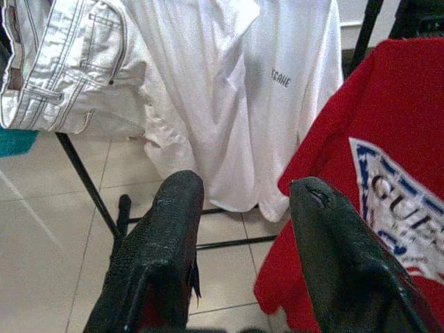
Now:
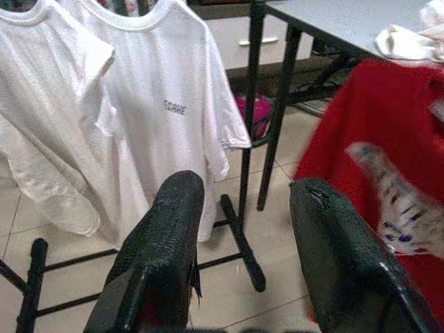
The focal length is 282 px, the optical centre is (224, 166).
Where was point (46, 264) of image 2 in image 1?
[130, 217]
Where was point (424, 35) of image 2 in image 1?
out of view
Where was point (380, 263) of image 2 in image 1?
on the gripper
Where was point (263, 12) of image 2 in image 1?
out of view
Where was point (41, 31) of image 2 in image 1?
out of view
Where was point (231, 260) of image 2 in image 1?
hidden
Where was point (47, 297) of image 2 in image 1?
hidden
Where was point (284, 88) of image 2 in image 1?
hidden
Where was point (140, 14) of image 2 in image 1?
out of view
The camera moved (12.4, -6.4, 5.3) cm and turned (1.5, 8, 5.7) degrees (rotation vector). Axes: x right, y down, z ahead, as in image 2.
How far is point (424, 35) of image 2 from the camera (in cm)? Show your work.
Same point in image 1: out of view, so can't triangulate
Depth ~ 40.0 cm
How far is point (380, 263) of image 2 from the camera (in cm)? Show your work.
Same point in image 1: it moves with the camera, so can't triangulate
Depth ~ 5.9 cm
